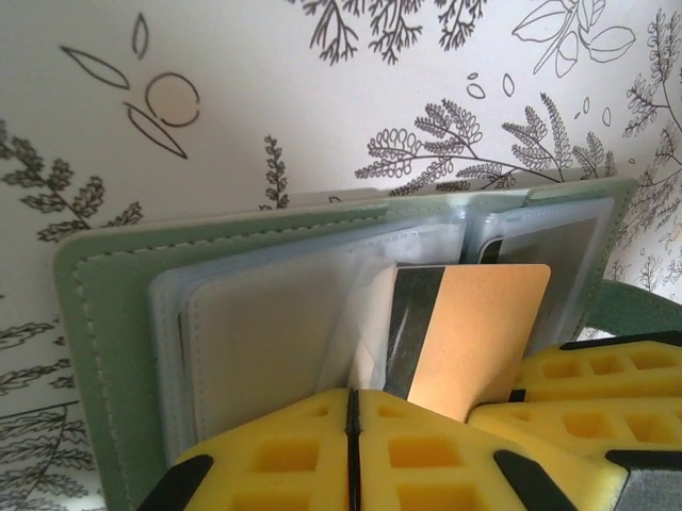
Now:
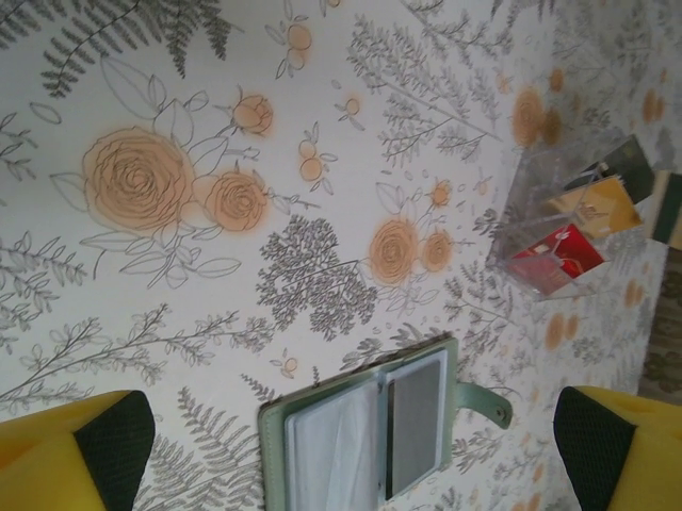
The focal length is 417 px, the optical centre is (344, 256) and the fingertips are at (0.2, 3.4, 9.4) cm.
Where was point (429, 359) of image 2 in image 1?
[579, 209]
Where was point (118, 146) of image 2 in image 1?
out of view
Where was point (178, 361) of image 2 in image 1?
out of view
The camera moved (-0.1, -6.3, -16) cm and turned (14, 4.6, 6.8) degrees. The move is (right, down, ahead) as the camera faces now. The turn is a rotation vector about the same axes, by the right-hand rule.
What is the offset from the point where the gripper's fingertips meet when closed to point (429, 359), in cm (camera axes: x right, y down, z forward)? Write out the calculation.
Match in image 1: (579, 209)
Lens distortion: small
Without the rotation = (579, 209) rotated by (-14, -4.6, -6.8) degrees = (535, 287)
Shift in x = 535 - 429 = 106 px
Pixels from centre = 535 - 344 = 191 px
Depth = (focal length · move right - pixels from centre · move ahead) / shift = (417 · (-0.1) - 191 · (-16)) / 106 = (-41.7 - (-3056)) / 106 = 3014.3 / 106 = 28.4 cm
Right of the camera = (x - centre x) · depth / focal length = (429 - 344) · 28.4 / 417 = 5.8 cm
Down from the camera = (y - centre y) · depth / focal length = (359 - 256) · 28.4 / 417 = 7.0 cm
From the fingertips = (right, down, depth) - fingertips = (5.8, 7.0, 28.4) - (0.2, 3.4, 9.4) = (5.6, 3.6, 19.0) cm
Between the fingers? no
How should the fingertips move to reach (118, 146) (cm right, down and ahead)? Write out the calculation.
Match in image 1: out of view, so can't triangulate
Depth by eye ≈ 15.4 cm
Right of the camera = (x - centre x) · depth / focal length = (118 - 344) · 15.4 / 417 = -8.3 cm
Down from the camera = (y - centre y) · depth / focal length = (146 - 256) · 15.4 / 417 = -4.1 cm
From the fingertips = (right, down, depth) - fingertips = (-8.3, -4.1, 15.4) - (0.2, 3.4, 9.4) = (-8.5, -7.5, 6.0) cm
Between the fingers? no
